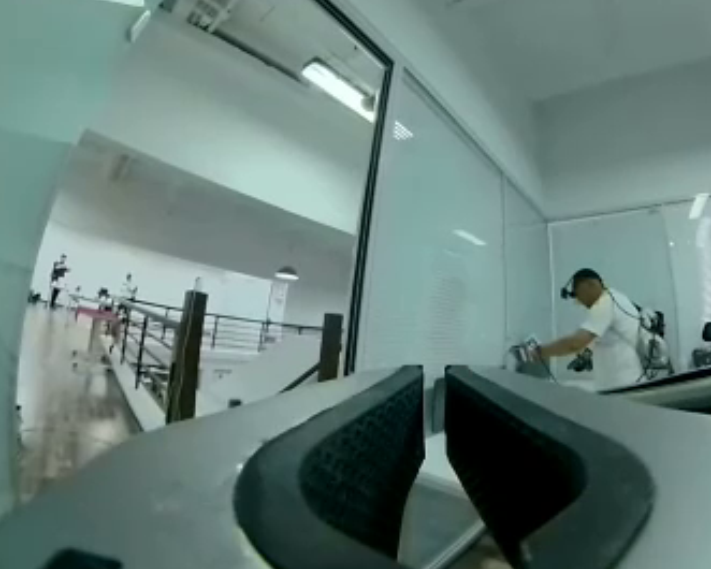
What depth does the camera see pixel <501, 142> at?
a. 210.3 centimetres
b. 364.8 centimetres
a
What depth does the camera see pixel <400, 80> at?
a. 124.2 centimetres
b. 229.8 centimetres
a
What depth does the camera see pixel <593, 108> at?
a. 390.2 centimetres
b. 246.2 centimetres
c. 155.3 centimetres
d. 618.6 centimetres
b
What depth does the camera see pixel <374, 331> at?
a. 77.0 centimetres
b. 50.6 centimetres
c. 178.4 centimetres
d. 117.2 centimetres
d
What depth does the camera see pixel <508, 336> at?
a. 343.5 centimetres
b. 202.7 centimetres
b
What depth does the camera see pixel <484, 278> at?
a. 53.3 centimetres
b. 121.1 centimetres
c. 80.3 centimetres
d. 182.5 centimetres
d
